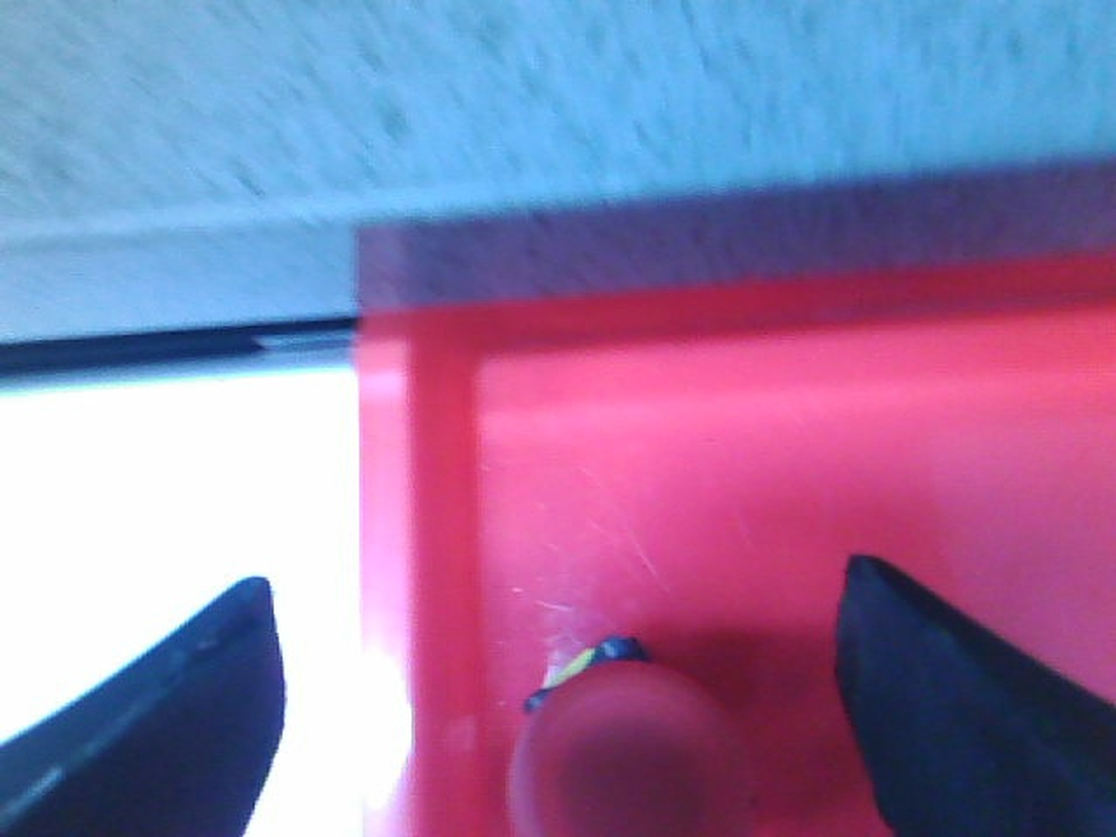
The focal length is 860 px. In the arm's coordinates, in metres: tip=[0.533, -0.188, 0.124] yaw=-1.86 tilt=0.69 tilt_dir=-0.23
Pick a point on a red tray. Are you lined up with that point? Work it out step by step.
Red tray: at (665, 466)
Spot straight below the gripper: (594, 659)
Error right in the picture: about 0.020 m
Error up in the picture: about 0.047 m
Picture right, in the arm's axes = (cos(yaw), sin(yaw)) = (cos(-1.86), sin(-1.86)) = (-0.285, -0.958)
Picture up, in the arm's axes = (-sin(yaw), cos(yaw)) = (0.958, -0.285)
Move = error right * picture right + error up * picture up = 0.020 * (-0.285, -0.958) + 0.047 * (0.958, -0.285) = (0.039, -0.033) m
Target = tip + move = (0.533, -0.188) + (0.039, -0.033) = (0.572, -0.221) m
Distance to move = sqrt(0.039^2 + (-0.033)^2) = 0.051 m
Lined up (within 0.02 m)? 0.051 >= 0.02, so no
